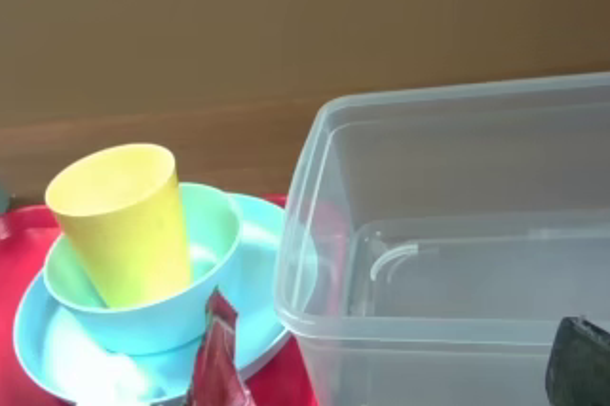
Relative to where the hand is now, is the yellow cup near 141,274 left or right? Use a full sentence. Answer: Relative to the gripper, the yellow cup near 141,274 is on the left.
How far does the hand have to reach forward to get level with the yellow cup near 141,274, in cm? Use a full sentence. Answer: The fingertips would draw level with the yellow cup near 141,274 after a forward move of 20.2 centimetres.
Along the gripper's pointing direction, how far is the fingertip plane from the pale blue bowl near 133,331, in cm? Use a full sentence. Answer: The along-axis distance from the fingertips to the pale blue bowl near 133,331 works out to 17.1 centimetres.
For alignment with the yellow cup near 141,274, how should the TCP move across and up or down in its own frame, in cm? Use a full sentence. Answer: To center the yellow cup near 141,274 on the tool axis, the gripper moves 6.3 centimetres left and 14.8 centimetres down.
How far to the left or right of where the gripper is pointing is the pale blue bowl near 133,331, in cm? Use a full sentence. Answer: Taken left-right from the claw, the pale blue bowl near 133,331 is located 6.2 centimetres left.
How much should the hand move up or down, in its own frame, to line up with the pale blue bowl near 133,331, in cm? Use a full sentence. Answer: For the arm to point straight at the pale blue bowl near 133,331, its up/down shift in the end effector's frame is 16.0 centimetres down.
